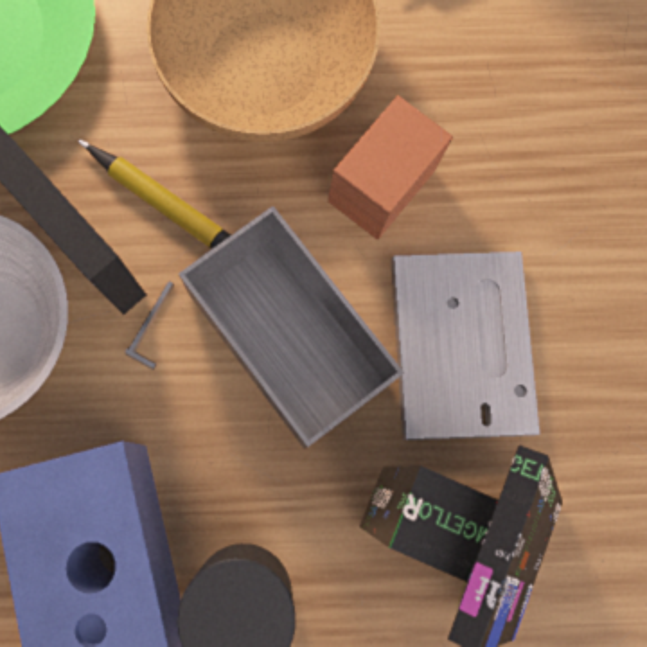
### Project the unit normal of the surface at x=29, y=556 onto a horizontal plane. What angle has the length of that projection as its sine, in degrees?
0

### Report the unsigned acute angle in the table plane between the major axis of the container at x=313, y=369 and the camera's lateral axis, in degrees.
52

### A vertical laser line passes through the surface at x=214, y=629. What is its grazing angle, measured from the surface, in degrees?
90

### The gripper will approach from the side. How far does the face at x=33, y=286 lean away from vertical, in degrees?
30

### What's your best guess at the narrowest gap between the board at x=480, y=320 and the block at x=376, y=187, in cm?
1.6

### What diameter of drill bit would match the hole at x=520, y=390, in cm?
0.8

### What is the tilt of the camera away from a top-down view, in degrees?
11

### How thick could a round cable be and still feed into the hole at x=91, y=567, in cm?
2.6

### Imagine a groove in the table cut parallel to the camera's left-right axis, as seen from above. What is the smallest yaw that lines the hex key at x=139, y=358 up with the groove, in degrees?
62

